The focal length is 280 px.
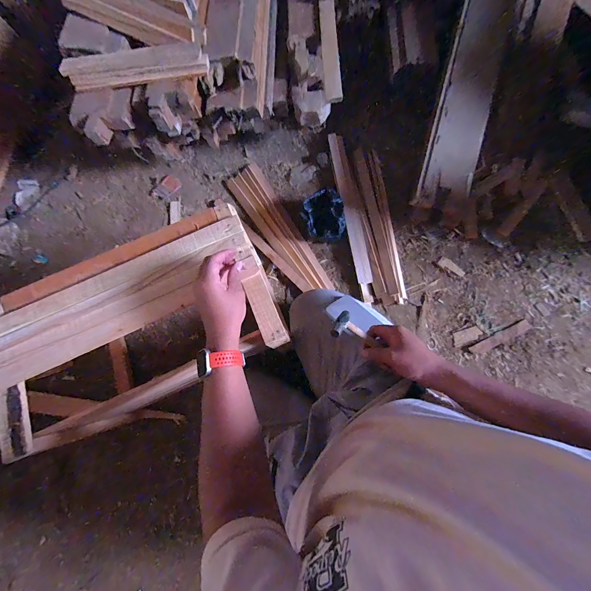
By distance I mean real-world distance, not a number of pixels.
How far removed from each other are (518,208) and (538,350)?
41.8cm

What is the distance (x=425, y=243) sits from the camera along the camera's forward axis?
85.7cm

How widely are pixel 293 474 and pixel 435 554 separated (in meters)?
0.328

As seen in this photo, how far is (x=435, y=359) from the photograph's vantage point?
0.456m

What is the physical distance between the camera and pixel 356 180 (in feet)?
2.960

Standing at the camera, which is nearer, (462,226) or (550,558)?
(550,558)

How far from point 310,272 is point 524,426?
593 mm

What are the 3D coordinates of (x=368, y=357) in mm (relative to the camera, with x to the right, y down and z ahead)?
(132, 113, 514)

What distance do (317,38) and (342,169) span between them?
34.2 cm

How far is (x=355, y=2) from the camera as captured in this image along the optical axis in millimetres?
833

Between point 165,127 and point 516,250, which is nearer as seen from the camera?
point 165,127

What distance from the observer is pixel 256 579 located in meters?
0.257

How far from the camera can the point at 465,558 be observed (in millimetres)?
192

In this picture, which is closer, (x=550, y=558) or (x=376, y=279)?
(x=550, y=558)

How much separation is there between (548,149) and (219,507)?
50.02 inches

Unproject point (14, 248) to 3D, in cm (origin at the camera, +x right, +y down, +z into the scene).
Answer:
(-87.4, -14.5, 88.4)

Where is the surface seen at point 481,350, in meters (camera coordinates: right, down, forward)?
(0.503, 0.148, 0.768)

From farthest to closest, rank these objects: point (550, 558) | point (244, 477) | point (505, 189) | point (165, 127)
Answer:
point (505, 189), point (165, 127), point (244, 477), point (550, 558)

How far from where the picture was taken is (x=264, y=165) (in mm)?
967

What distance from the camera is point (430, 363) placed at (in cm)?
45.3

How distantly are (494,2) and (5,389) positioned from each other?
4.578 feet

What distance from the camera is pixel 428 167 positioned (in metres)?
0.756

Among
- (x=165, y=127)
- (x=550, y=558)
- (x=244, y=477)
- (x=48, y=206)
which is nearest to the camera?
(x=550, y=558)
